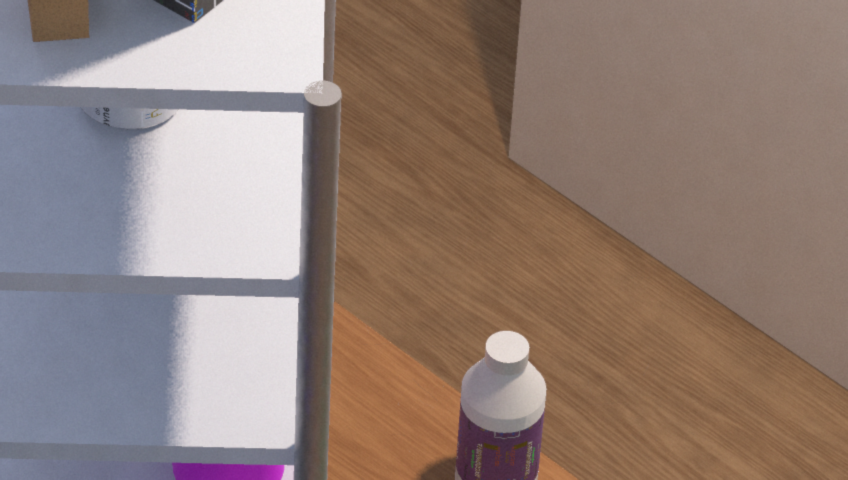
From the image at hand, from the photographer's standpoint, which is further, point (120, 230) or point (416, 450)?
point (416, 450)

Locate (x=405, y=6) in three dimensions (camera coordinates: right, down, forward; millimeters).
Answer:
(-22, -272, 4262)

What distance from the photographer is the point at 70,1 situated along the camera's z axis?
200.9 centimetres

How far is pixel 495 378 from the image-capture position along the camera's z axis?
99.35 inches

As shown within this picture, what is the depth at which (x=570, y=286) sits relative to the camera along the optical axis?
3.954 metres

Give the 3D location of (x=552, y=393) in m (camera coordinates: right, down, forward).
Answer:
(0.135, 0.161, 3.843)

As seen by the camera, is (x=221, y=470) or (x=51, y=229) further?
(x=221, y=470)

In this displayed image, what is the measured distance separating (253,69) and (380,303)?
1.912 metres

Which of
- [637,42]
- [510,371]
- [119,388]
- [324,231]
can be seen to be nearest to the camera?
[324,231]

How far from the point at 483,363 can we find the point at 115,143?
43.9cm

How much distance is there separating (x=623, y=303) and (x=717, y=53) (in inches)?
13.54

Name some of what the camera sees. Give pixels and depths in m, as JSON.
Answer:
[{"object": "bottle", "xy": [501, 414], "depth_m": 2.528}]

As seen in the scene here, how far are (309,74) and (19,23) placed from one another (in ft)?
0.543

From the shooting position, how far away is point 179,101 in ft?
6.600

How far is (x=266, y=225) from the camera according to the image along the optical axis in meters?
2.142

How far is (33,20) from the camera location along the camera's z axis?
79.31 inches

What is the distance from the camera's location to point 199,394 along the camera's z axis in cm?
224.5

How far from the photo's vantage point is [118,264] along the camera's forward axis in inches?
83.26
